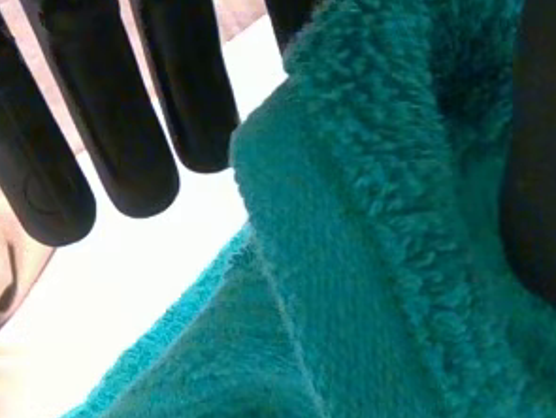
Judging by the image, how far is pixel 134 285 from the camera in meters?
0.333

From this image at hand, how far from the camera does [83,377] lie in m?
0.289

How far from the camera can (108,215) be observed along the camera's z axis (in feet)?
1.440

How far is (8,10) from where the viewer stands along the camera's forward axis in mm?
624

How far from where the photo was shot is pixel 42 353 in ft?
1.080
